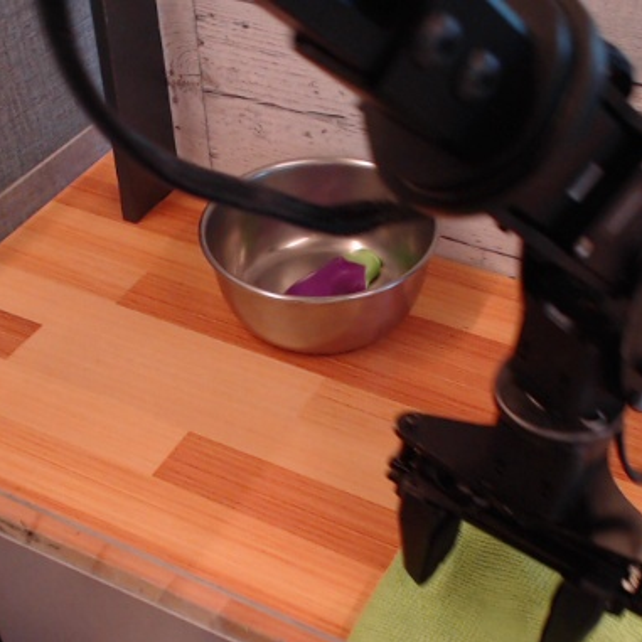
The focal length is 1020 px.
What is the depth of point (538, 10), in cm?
18.5
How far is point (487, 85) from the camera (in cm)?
18.5
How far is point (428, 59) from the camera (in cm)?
17.3
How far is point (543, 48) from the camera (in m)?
0.18
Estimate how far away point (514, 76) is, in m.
0.19
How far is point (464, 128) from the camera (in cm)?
18.8
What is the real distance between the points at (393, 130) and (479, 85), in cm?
2.2
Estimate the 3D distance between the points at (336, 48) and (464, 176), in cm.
3.8
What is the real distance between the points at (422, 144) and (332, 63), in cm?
3.0
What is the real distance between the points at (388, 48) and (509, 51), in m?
0.03
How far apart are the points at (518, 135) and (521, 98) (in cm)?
0.7
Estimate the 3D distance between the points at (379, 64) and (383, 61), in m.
0.001
